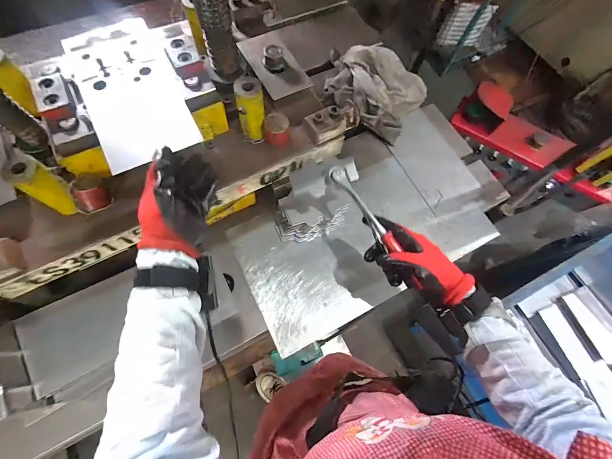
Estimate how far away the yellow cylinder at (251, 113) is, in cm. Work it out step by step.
Endpoints: (245, 75), (257, 143)
Actual size ≈ 10.6 cm
Size in pixels = √((257 - 245)² + (143 - 75)²) = 69 px
Focal length ≈ 300 px
Distance from the camera = focal length × actual size / size in pixels = 300 × 10.6 / 69 = 46.1 cm
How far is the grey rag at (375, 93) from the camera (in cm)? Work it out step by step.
Endpoints: (333, 48), (414, 110)
Actual size ≈ 23.7 cm
Size in pixels = √((414 - 333)² + (110 - 48)²) = 102 px
Distance from the camera = focal length × actual size / size in pixels = 300 × 23.7 / 102 = 69.7 cm
